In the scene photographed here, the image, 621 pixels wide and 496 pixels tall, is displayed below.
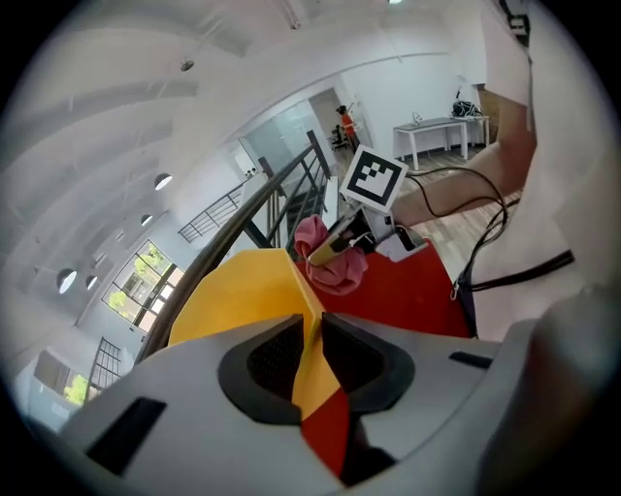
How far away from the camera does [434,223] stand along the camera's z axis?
1.294 metres

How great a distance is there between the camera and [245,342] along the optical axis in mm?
61

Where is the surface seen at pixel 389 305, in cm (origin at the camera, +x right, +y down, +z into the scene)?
(19.7, 15.5, 32.6)

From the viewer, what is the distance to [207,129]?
2.647m

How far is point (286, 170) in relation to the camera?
4.117 feet

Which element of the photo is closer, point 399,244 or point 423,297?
point 399,244

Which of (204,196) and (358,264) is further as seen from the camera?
(204,196)

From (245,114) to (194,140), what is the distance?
5.217ft

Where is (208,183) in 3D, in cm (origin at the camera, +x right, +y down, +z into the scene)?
(-315.4, -186.9, 377.3)

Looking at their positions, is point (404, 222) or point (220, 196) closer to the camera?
point (404, 222)

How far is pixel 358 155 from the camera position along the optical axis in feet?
0.507

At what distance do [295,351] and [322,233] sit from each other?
0.572ft

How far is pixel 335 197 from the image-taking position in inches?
99.10

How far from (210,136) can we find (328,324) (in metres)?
4.699

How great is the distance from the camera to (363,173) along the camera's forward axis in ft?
0.521

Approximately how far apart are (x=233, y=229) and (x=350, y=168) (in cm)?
59.2

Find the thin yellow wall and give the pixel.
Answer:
(244,292)

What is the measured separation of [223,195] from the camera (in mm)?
4074
